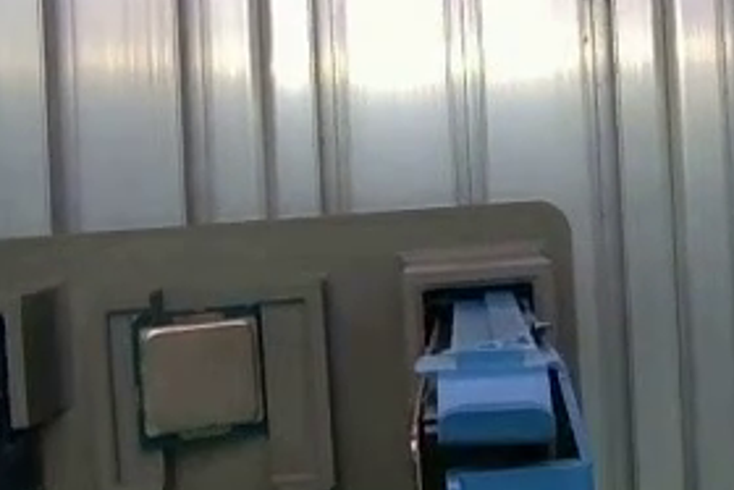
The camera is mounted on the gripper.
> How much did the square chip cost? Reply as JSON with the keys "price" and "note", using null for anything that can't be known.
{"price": null, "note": "The price can't be told from the photo."}
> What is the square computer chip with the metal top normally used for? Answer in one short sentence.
It is normally used to carry out a computer's instructions.
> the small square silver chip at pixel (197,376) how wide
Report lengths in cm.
Looks like 3.3 cm.
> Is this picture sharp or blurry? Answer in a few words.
Soft and somewhat blurry.
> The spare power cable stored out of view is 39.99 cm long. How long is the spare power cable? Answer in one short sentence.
The spare power cable is 39.99 cm long.
